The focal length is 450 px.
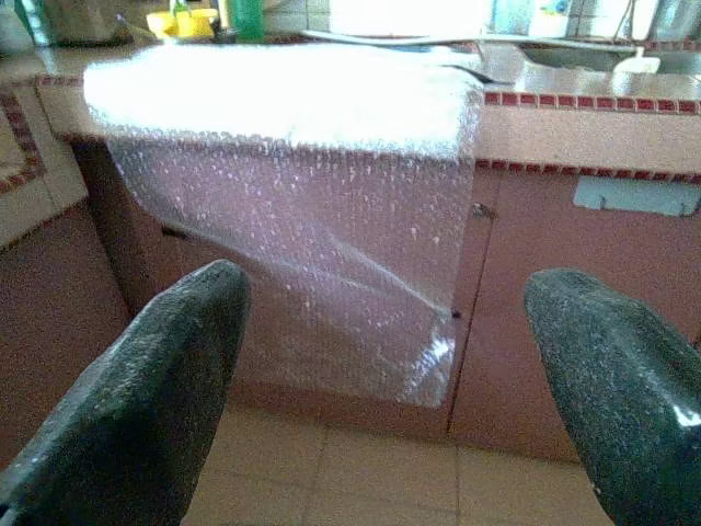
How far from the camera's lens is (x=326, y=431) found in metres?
1.01

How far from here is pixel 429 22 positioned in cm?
97.9

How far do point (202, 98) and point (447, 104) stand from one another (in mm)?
296

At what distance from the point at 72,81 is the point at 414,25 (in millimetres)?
708

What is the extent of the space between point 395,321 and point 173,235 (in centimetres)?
38.9

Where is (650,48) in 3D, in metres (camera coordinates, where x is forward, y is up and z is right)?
(0.853, 0.406, 0.586)

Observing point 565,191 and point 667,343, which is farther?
point 565,191

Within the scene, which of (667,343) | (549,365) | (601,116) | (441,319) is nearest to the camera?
(667,343)

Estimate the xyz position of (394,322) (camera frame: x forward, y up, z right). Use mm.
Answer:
(703, -103, 73)

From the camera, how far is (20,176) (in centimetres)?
60.0

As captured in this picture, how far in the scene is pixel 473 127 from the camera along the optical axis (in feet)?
1.65

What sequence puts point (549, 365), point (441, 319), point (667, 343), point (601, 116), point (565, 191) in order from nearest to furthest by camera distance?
point (667, 343) → point (549, 365) → point (601, 116) → point (565, 191) → point (441, 319)

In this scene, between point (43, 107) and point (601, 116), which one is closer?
point (601, 116)

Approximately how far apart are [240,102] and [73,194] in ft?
1.10

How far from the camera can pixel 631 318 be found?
0.231 ft

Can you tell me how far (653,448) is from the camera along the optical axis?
0.198 feet

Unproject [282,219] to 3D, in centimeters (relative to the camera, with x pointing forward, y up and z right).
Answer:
(62.0, 5.4, -9.4)

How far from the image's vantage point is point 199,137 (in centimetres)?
55.6

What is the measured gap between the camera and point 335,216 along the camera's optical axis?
588 mm

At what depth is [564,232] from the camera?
61.3 cm

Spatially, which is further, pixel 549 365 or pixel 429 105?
pixel 429 105

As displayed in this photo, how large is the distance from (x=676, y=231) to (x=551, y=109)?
268mm

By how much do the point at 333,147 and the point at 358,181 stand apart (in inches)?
2.07
